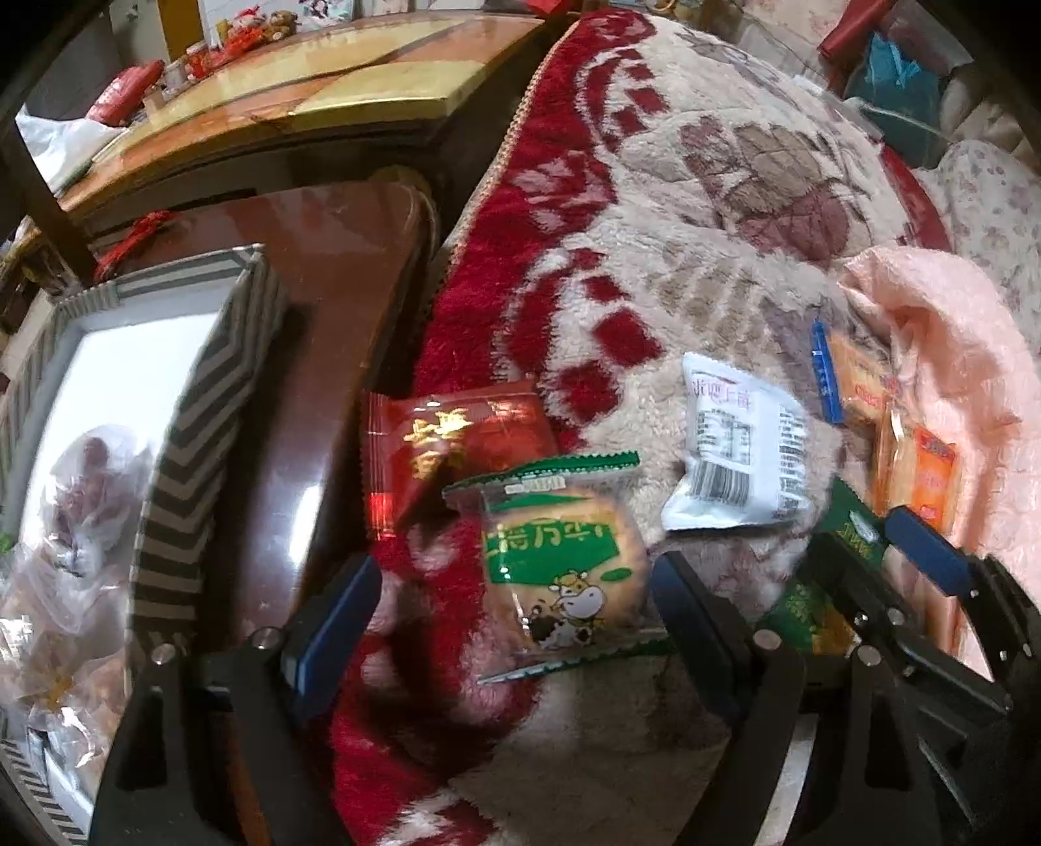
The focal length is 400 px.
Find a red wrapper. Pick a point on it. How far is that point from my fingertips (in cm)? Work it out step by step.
Where the fingertips would meet: at (514, 552), depth ≈ 13.1 cm
Red wrapper: at (431, 442), depth ≈ 12.3 cm
Forward = object depth − fingertip depth = 12.3 − 13.1 = -0.8 cm
Right of the fingertips ≈ -2.6 cm
Down from the fingertips ≈ -3.7 cm
Distance = √(forward² + right² + down²) = √((-0.8)² + (-2.6)² + (-3.7)²) = 4.6 cm
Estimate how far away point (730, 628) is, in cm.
7.2
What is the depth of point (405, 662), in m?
0.116
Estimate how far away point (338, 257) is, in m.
0.166
